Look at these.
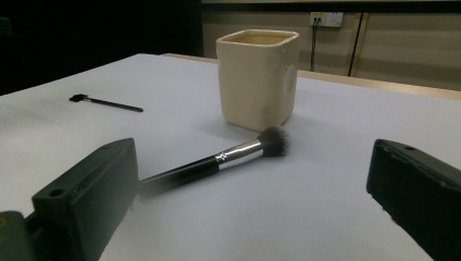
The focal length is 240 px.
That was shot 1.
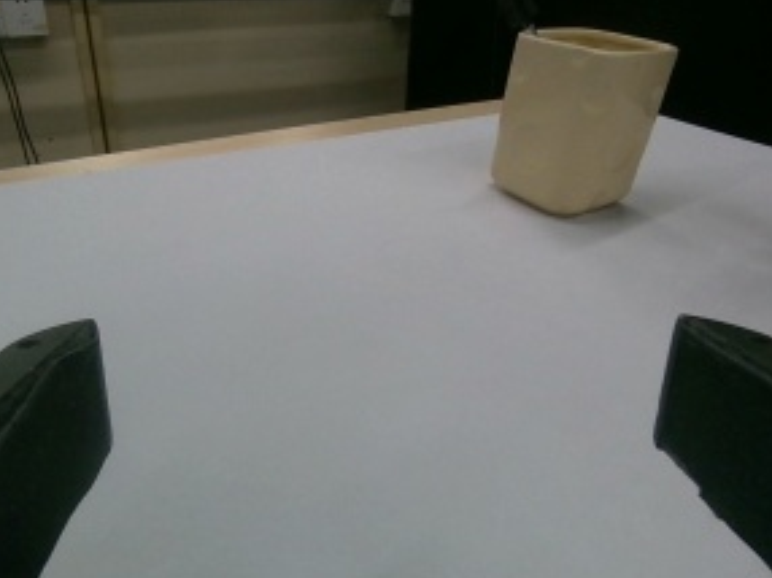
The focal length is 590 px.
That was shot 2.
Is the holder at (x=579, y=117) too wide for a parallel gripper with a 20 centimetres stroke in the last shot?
no
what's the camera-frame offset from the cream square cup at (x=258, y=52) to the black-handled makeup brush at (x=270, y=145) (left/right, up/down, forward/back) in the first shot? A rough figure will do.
right 1 centimetre, down 9 centimetres and forward 1 centimetre
